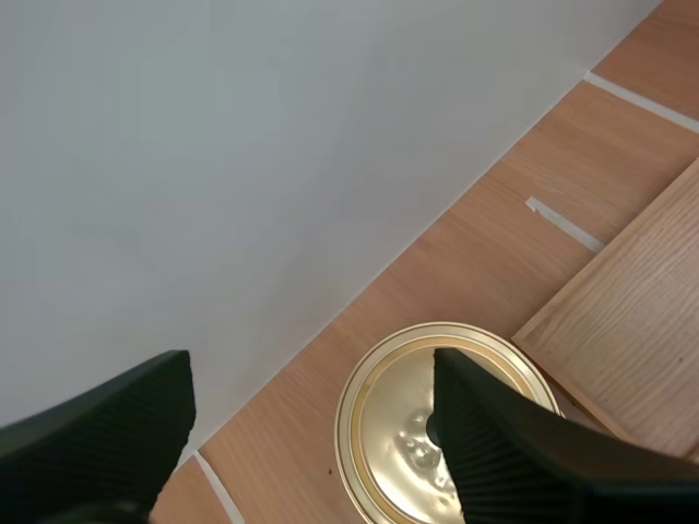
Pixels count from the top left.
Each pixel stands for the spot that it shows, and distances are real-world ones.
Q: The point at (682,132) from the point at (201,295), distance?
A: Just about 48.6 centimetres.
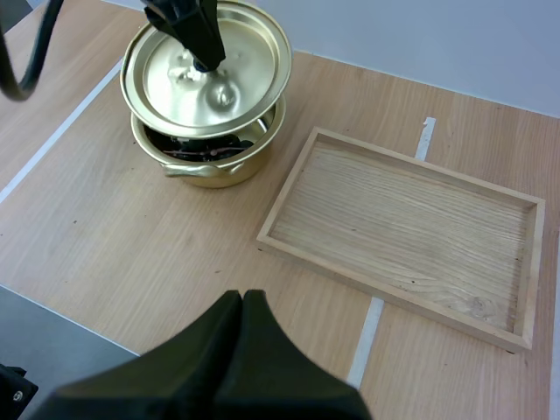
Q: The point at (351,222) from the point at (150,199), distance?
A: Just about 23.0 centimetres.
